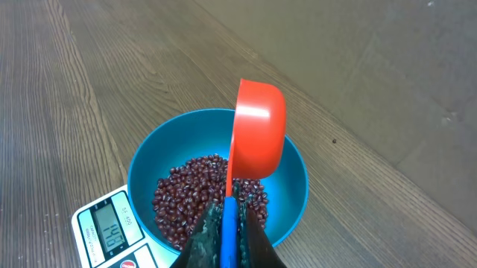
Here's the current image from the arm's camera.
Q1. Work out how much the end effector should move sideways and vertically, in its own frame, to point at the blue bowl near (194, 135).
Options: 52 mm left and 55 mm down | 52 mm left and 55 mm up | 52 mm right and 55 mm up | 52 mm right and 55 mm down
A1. 52 mm left and 55 mm down

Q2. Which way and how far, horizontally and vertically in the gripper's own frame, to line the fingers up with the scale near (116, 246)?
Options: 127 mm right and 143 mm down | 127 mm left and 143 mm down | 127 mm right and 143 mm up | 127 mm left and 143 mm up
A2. 127 mm left and 143 mm down

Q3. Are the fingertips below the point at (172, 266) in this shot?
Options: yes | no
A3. no

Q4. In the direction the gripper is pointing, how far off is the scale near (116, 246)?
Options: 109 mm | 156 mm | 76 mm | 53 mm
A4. 109 mm

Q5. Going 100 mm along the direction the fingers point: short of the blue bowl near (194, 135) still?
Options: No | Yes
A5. Yes

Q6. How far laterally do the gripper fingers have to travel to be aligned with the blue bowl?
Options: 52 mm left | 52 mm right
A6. 52 mm left

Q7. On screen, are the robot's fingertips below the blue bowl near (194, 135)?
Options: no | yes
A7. yes

